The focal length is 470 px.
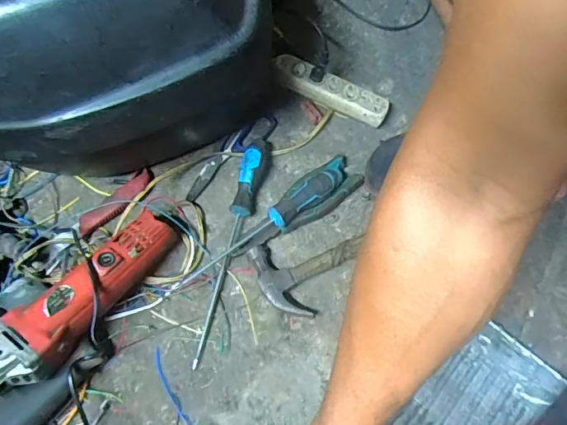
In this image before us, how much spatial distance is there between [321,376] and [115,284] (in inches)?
10.48

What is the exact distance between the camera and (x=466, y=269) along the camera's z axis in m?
0.283

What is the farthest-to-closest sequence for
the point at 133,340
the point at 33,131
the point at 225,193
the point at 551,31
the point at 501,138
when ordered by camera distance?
1. the point at 225,193
2. the point at 133,340
3. the point at 33,131
4. the point at 501,138
5. the point at 551,31

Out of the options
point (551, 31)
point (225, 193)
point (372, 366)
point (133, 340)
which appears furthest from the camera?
point (225, 193)

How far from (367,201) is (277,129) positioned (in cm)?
17.2

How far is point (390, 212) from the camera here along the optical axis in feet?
0.961

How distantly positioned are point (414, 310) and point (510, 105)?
0.135 m

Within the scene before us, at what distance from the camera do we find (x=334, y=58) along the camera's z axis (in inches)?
29.73

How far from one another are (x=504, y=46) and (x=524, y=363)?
0.452 meters

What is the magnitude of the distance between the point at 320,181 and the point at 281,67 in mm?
182

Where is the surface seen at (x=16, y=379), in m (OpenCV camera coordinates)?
(-0.276, 0.172, 0.482)

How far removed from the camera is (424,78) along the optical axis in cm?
74.2

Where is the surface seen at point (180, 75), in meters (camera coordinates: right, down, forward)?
(-0.104, -0.138, 0.471)

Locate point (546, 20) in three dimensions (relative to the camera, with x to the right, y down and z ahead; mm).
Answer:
(113, -83, 201)

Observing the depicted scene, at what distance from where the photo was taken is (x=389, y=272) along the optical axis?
0.294 meters

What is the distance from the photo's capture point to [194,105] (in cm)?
52.4

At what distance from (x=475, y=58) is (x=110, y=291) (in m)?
0.448

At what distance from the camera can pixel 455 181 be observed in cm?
26.9

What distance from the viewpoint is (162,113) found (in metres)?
0.503

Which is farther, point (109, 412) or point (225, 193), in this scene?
point (225, 193)

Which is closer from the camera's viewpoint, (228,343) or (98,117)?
(98,117)

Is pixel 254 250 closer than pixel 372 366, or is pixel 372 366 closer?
pixel 372 366

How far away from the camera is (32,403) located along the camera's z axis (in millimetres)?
503
